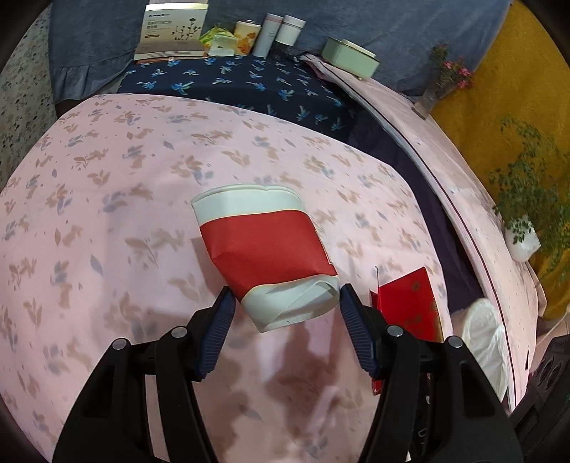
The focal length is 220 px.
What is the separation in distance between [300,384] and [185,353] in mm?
115

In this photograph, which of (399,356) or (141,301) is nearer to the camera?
(399,356)

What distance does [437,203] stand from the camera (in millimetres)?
498

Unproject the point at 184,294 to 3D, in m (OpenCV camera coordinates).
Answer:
(-0.077, 0.048, 0.149)

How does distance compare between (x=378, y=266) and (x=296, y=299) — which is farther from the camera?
(x=378, y=266)

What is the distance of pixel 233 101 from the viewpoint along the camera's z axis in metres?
0.436

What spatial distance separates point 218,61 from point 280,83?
0.206 metres

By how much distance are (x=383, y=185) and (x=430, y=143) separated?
43.8 cm

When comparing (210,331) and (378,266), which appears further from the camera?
(378,266)

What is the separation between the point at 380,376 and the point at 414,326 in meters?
0.080

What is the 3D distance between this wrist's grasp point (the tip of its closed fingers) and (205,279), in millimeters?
70

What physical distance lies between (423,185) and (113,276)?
689 millimetres

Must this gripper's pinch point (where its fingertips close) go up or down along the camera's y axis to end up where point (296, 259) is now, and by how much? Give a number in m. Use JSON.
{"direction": "up", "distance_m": 0.020}

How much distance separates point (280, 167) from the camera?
260 millimetres

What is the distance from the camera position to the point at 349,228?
0.247 m

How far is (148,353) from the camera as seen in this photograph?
0.066 meters

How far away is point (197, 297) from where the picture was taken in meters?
0.152

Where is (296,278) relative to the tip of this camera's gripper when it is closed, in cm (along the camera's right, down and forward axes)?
(0.5, -1.1, -2.1)

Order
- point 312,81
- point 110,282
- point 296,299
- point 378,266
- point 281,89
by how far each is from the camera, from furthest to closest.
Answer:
point 312,81 > point 281,89 > point 378,266 > point 110,282 > point 296,299

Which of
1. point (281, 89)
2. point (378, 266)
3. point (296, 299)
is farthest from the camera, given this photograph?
point (281, 89)

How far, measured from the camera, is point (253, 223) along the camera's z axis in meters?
0.124

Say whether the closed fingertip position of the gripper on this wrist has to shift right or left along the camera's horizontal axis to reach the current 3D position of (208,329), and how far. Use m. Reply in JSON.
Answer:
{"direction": "left", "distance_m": 0.032}

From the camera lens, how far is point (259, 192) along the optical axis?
0.446 feet

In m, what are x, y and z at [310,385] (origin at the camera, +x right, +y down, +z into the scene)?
(0.020, 0.123, 0.142)

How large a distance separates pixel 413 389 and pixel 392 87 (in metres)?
1.284

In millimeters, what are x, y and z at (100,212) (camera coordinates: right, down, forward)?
(-173, -17, 150)

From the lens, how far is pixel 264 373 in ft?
0.454
